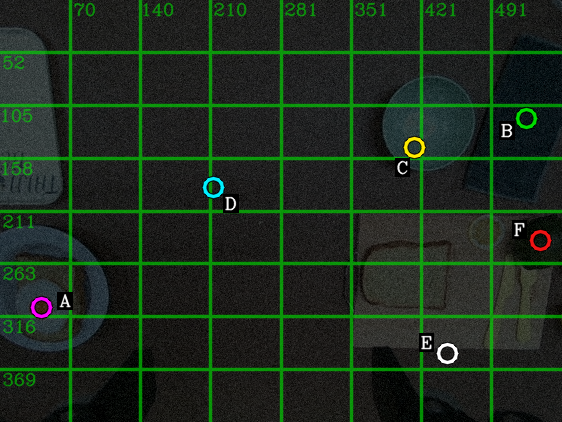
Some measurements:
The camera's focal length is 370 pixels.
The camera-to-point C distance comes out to 57 cm.
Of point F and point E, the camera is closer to point F.
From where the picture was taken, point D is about 61 cm away.
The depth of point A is 59 cm.
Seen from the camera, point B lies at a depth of 57 cm.
